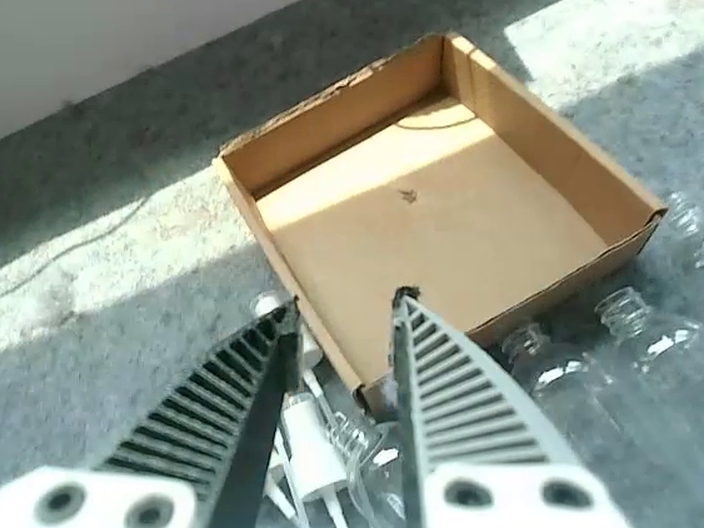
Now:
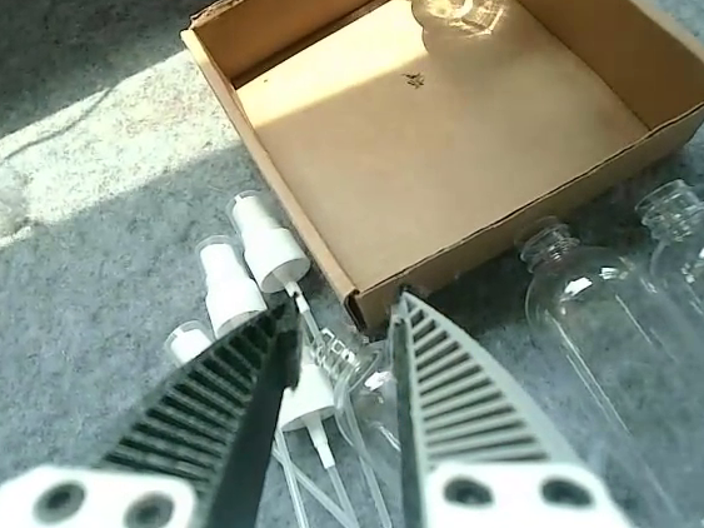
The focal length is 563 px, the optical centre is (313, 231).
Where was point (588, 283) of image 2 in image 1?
[559, 373]
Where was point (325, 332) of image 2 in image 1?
[338, 414]
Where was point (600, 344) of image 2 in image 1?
[574, 426]
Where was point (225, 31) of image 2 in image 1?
[248, 157]
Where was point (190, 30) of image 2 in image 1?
[219, 158]
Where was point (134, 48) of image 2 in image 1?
[167, 164]
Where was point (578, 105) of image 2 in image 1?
[545, 219]
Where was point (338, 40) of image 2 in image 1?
[343, 160]
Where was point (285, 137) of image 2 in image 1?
[297, 241]
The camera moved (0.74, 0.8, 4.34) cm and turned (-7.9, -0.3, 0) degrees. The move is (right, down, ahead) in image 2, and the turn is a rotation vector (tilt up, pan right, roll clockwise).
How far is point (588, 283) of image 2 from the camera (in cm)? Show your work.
Match in image 1: (559, 373)
Lens distortion: small
With the camera's turn undone = (559, 373) rotated by (7.9, 0.3, 0) degrees = (556, 293)
Disparity in x = 556 - 588 = -32 px
Pixels from centre = 556 - 313 = 243 px
Depth = (focal length · move right - pixels from centre · move ahead) / disparity = (563 · 0.74 - 243 · 4.34) / (-32) = (416.62 - 1054.62) / (-32) = -638 / (-32) = 19.9 cm
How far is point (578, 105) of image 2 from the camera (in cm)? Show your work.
Match in image 1: (545, 219)
Lens distortion: small
With the camera's turn undone = (545, 219) rotated by (7.9, 0.3, 0) degrees = (551, 140)
Disparity in y = 140 - 105 = 35 px
Pixels from centre = 140 - 231 = -91 px
Depth = (focal length · move down - pixels from centre · move ahead) / disparity = (563 · 0.8 - (-91) · 4.34) / 35 = (450.4 - (-394.94)) / 35 = 845.34 / 35 = 24.2 cm
